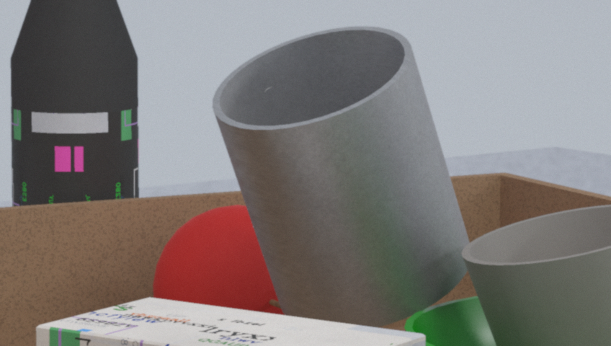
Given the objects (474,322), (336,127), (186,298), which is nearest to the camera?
(336,127)

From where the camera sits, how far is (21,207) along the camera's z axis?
1.10 m

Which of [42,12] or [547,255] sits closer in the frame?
[547,255]

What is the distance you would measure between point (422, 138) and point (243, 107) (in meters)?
0.08

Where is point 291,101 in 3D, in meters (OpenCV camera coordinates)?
(-0.006, -0.029, 1.004)

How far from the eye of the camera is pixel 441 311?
977 millimetres

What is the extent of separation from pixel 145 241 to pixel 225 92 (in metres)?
0.17

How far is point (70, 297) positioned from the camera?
1.12 meters

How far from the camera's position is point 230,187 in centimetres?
645.1

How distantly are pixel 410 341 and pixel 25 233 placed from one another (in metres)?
0.33

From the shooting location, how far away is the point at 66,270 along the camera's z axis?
111.5 cm

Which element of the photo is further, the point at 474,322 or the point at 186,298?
the point at 186,298

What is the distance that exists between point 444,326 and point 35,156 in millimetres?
249

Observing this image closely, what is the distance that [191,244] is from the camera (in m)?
1.07

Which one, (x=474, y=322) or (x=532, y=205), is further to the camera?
(x=532, y=205)

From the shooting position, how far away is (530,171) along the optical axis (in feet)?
22.30

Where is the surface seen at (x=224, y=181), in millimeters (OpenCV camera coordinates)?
(-219, 22, 6573)

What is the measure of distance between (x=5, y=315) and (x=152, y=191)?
528.2 centimetres

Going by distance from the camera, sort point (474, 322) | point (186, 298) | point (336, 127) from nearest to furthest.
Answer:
point (336, 127), point (474, 322), point (186, 298)

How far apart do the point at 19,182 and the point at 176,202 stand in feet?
0.24

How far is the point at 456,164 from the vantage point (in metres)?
6.93

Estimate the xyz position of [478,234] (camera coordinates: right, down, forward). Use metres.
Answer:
(0.087, 0.031, 1.216)

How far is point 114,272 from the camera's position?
1.13 meters
